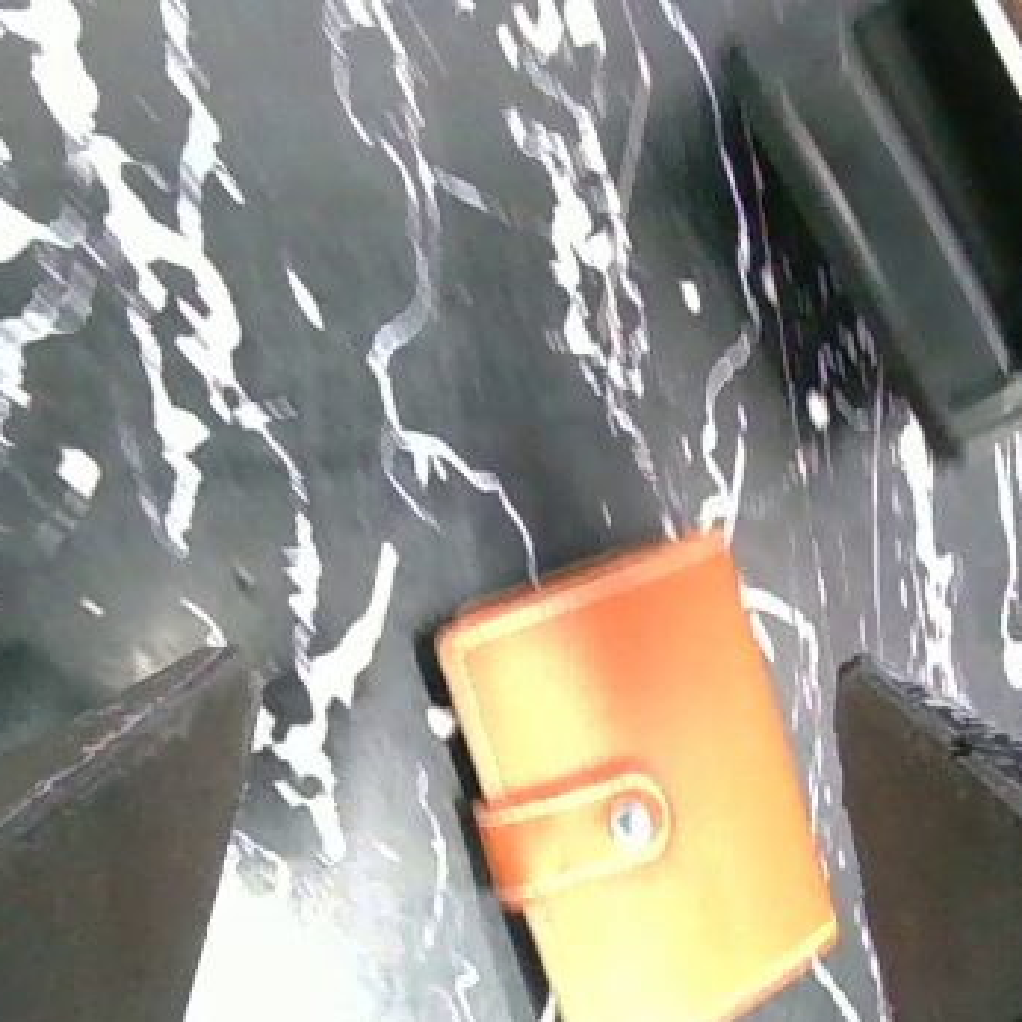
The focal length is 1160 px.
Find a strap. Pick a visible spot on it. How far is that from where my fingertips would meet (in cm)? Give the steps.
Where the fingertips would meet: at (535, 680), depth: about 14.9 cm
Strap: at (562, 837), depth: about 24.5 cm
Ahead = object depth - fingertip depth = 24.5 - 14.9 = 9.6 cm
Right of the fingertips: about 0.4 cm
Down from the fingertips: about 4.6 cm
Straight-line distance = sqrt(ahead^2 + right^2 + down^2) = sqrt(9.6^2 + 0.4^2 + 4.6^2) = 10.7 cm
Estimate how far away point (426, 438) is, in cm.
25.6
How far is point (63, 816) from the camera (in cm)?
9.3
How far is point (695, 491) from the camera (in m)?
0.29
